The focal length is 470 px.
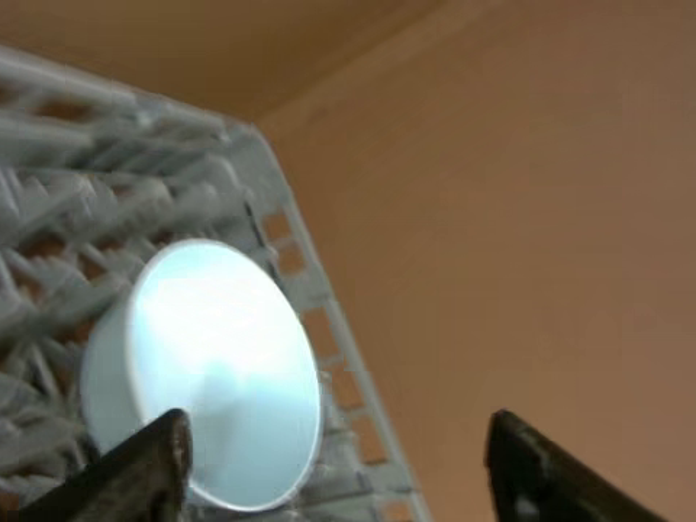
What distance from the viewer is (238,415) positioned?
247mm

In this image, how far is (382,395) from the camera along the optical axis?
521mm

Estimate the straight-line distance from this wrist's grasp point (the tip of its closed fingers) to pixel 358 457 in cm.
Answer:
36.0

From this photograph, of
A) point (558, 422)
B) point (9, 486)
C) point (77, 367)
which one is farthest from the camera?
point (558, 422)

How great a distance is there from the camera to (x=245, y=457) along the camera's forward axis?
23.0 cm

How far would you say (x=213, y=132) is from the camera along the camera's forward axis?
0.37 metres

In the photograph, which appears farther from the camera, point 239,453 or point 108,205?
point 108,205

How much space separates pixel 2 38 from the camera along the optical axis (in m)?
0.27

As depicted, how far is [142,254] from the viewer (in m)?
0.35

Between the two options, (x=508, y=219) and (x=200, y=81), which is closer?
(x=200, y=81)

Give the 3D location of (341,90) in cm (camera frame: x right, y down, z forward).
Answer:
(-0.7, -18.5, 50.9)

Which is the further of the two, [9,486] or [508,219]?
[508,219]

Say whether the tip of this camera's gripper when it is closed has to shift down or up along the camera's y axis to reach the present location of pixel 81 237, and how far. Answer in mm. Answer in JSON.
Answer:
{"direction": "up", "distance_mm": 50}

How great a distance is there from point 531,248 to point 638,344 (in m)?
0.13

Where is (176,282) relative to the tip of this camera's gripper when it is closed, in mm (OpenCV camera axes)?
(-81, -24, 132)

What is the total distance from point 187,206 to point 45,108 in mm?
128

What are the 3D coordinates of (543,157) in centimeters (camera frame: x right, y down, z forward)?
(18.7, -10.0, 45.4)

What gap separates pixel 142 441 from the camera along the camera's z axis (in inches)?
2.96

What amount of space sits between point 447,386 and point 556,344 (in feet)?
0.38

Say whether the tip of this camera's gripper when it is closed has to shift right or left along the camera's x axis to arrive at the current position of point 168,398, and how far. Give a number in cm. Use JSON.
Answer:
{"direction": "left", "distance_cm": 8.8}

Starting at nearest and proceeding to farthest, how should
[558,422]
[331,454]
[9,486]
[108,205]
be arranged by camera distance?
[9,486] → [108,205] → [331,454] → [558,422]

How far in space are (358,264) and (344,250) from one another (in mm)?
23

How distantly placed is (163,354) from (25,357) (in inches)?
2.87

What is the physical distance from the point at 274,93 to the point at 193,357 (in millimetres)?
345

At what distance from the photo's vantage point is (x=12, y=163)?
0.887 feet

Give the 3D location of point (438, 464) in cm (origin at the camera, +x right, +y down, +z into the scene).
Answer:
(9.7, 21.9, 50.7)

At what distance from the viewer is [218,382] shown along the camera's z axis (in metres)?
0.25
